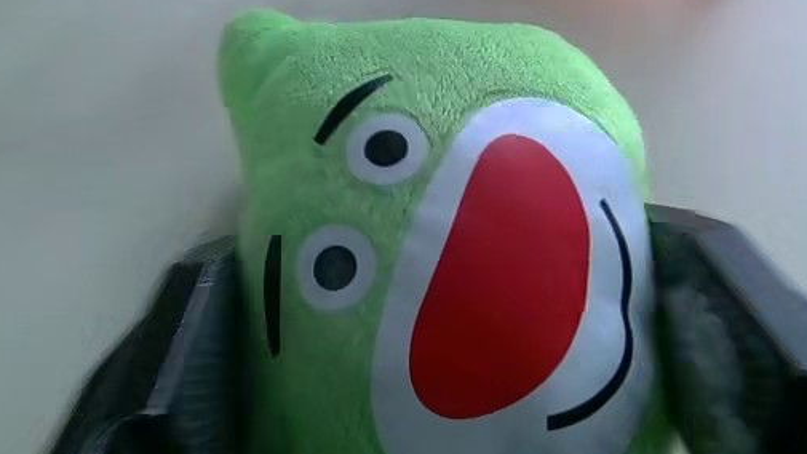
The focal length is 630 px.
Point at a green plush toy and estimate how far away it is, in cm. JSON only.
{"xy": [446, 248], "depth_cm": 7.4}
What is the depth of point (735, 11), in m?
0.150
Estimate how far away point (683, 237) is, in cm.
7.9
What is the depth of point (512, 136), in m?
0.080
